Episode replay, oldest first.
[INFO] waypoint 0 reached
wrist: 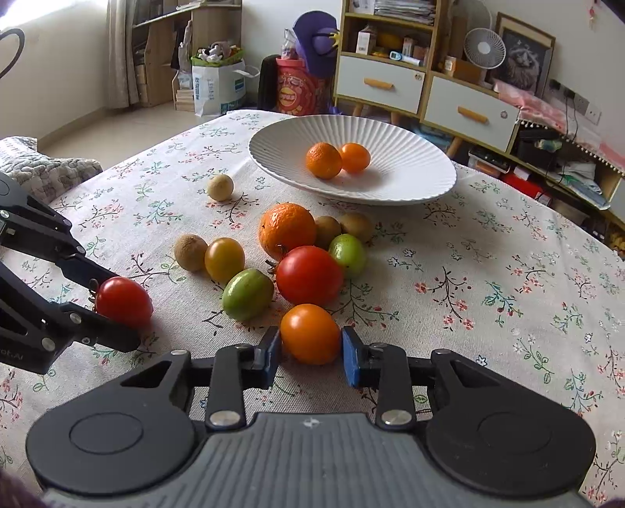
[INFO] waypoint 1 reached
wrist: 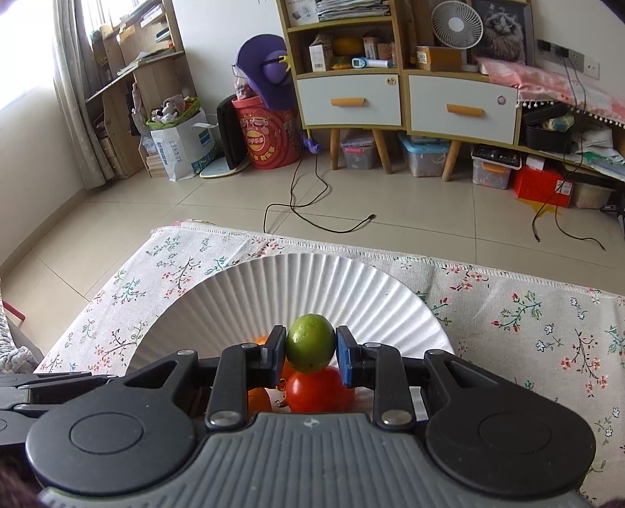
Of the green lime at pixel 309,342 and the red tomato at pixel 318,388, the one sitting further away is the red tomato.
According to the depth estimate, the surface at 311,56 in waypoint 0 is 105.0 centimetres from the camera.
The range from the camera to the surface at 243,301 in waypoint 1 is 21.4 centimetres.
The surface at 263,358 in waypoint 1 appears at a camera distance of 9.9 centimetres.
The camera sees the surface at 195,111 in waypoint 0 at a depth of 145.4 centimetres.
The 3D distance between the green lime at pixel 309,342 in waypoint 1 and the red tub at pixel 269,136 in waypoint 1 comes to 118.5 centimetres.
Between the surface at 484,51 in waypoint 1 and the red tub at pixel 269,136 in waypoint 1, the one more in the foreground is the surface at 484,51 in waypoint 1.
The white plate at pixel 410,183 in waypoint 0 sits 26.7 centimetres from the camera.
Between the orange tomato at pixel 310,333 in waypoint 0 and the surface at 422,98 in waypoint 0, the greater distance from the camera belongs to the surface at 422,98 in waypoint 0.
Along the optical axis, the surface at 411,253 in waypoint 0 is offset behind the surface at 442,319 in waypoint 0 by 4.1 centimetres.
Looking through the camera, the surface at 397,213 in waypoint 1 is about 86.4 centimetres away.
